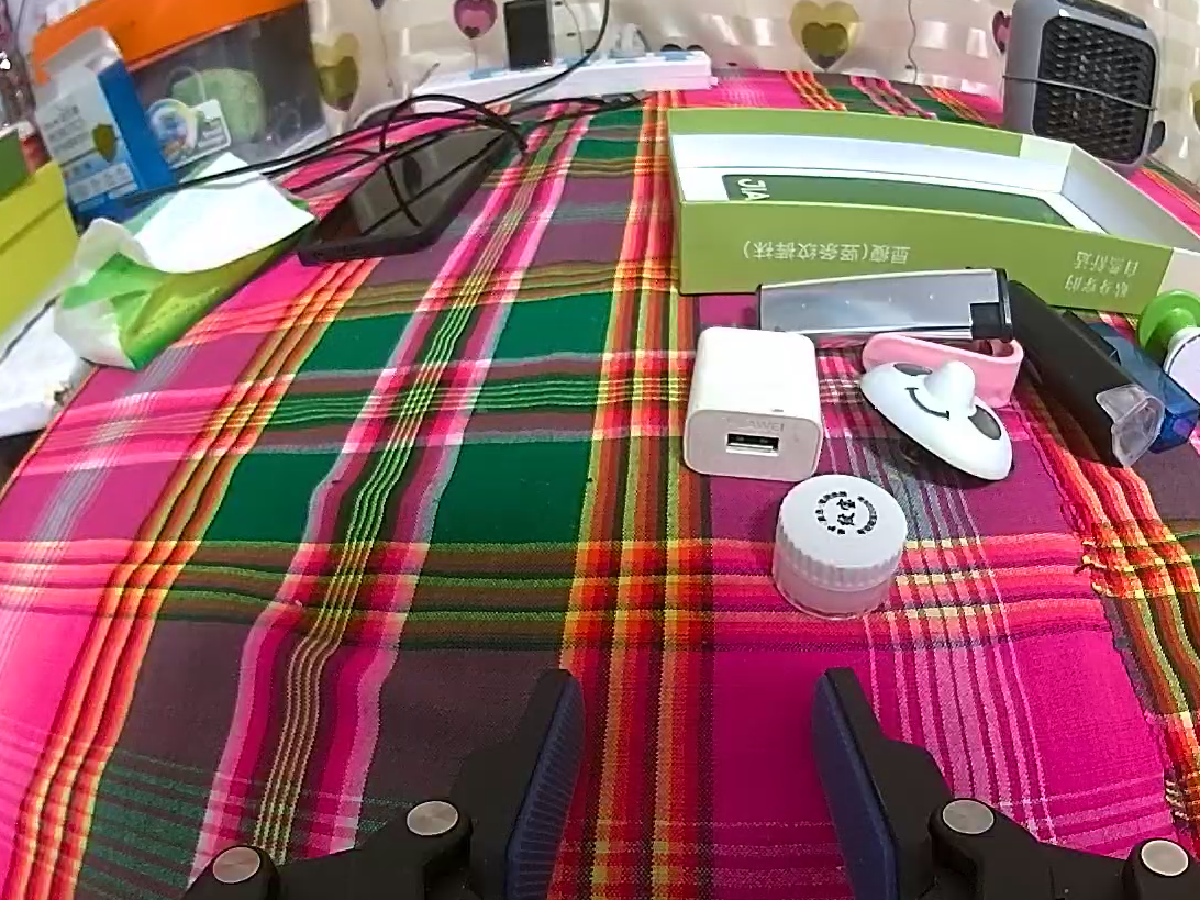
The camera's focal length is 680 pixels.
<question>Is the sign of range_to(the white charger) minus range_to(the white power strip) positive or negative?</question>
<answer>negative</answer>
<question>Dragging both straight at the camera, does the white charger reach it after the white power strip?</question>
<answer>no</answer>
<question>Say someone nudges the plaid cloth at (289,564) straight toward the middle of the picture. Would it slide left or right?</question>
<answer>right</answer>
